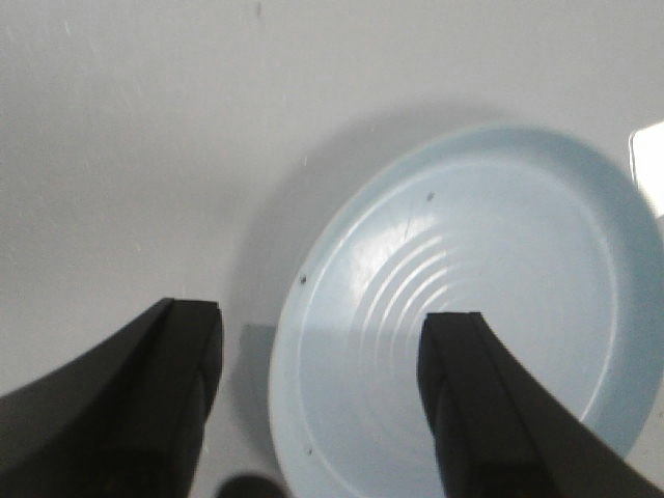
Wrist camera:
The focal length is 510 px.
[request] Find the distance between the spot at (396, 132) and the camera.
[1] 33.3 centimetres
[2] 19.1 centimetres
[reply] 2
[request] Could you estimate how far the spot at (93, 195) is from the camera?
[1] 31.0 centimetres
[2] 16.5 centimetres
[3] 58.1 centimetres
[reply] 2
[request] Checking: how far is the spot at (9, 166) from my camera right now?
[1] 24.1 centimetres
[2] 15.7 centimetres
[3] 37.2 centimetres
[4] 57.5 centimetres
[reply] 2
[request] I want to know how far the spot at (174, 399) is from the camera.
[1] 15.7 centimetres
[2] 8.0 centimetres
[3] 4.0 centimetres
[4] 30.8 centimetres
[reply] 2
[request] Please report the distance between the lens and the spot at (375, 177).
[1] 18.8 centimetres
[2] 10.6 centimetres
[reply] 1
[request] the depth at the spot at (213, 28)?
[1] 29.2 centimetres
[2] 16.5 centimetres
[3] 51.6 centimetres
[reply] 2
